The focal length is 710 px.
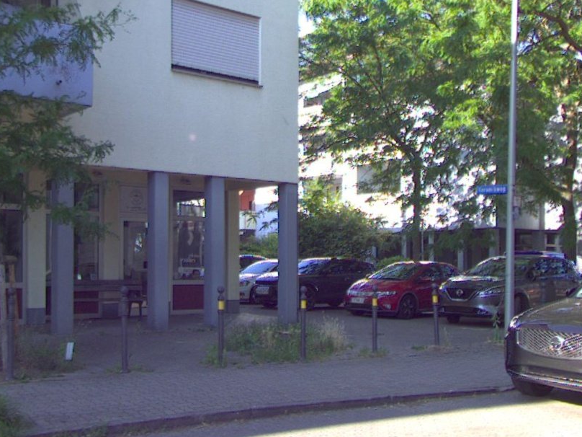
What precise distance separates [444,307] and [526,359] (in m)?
8.78

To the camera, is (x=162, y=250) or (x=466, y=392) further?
(x=162, y=250)

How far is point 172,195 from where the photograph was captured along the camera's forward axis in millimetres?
18112

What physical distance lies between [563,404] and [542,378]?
737 mm

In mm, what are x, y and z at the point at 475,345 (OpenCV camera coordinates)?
(3112, 2113, 12649)

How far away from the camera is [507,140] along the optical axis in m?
13.3

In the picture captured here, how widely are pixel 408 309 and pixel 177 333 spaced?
7786 millimetres

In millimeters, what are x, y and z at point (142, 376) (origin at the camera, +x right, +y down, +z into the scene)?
(-1884, 1919, 8723)

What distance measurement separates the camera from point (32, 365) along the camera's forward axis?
27.5 ft

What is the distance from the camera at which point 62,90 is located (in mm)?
10728

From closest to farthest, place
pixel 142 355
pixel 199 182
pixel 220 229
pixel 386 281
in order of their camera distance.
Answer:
pixel 142 355 → pixel 199 182 → pixel 220 229 → pixel 386 281

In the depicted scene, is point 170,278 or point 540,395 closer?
point 540,395

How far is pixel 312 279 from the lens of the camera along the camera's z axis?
20599mm

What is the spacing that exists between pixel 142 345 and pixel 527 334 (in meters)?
5.69

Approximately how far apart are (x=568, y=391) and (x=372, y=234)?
83.9 ft

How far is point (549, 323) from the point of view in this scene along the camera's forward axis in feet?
28.3

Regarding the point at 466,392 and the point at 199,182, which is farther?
the point at 199,182

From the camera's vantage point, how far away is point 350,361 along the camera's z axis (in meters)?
10.6

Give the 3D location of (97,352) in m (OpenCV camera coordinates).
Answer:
(-2.90, 1.93, 10.25)

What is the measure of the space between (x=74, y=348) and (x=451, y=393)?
5.49m

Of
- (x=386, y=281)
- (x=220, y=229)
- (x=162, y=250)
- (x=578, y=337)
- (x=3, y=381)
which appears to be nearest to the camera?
(x=3, y=381)

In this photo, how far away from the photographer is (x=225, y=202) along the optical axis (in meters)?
16.7

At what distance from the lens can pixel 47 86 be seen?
10.5 m
